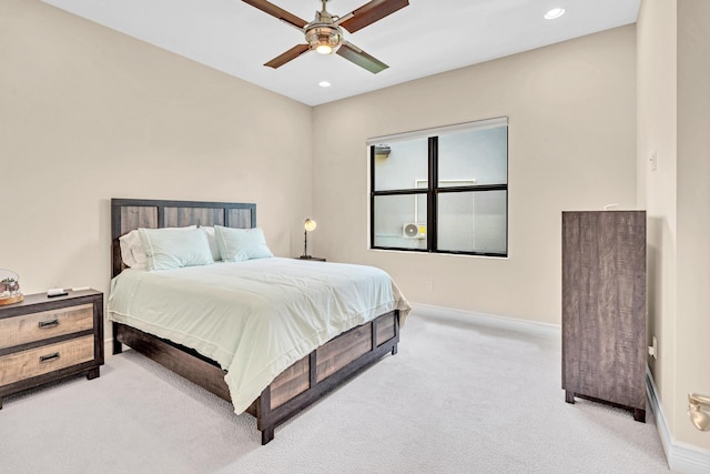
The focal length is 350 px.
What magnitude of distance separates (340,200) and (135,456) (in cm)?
383

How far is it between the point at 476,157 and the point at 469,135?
0.87ft

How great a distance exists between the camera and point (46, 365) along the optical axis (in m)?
2.39

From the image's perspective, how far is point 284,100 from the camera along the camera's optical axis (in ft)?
16.0

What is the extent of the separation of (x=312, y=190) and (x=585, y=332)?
4.05 meters

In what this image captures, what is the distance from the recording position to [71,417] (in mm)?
2123

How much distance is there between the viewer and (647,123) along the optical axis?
8.40 ft

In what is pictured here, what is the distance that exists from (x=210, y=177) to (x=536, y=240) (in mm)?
3630

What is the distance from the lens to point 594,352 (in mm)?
2182

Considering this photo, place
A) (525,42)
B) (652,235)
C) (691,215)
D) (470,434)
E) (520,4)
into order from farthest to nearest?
(525,42) → (520,4) → (652,235) → (470,434) → (691,215)

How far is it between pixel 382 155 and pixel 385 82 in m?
0.95

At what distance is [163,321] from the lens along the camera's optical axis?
2.49 metres

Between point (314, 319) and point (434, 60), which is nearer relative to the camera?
point (314, 319)

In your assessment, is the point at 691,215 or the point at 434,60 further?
the point at 434,60

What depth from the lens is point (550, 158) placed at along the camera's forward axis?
11.5ft

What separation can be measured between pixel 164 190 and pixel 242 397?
2.57 meters

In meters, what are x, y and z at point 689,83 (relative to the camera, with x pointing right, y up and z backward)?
(1.57, 0.72, -1.63)

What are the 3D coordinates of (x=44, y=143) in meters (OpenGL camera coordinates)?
(-2.48, 0.74, -2.78)

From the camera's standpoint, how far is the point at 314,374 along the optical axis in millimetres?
2236

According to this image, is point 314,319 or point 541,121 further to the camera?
point 541,121

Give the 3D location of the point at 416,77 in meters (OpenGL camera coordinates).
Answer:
(0.75, 1.96, -4.26)

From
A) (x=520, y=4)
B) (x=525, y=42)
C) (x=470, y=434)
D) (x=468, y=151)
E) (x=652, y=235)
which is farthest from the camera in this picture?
(x=468, y=151)

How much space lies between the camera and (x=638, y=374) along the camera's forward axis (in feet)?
6.75
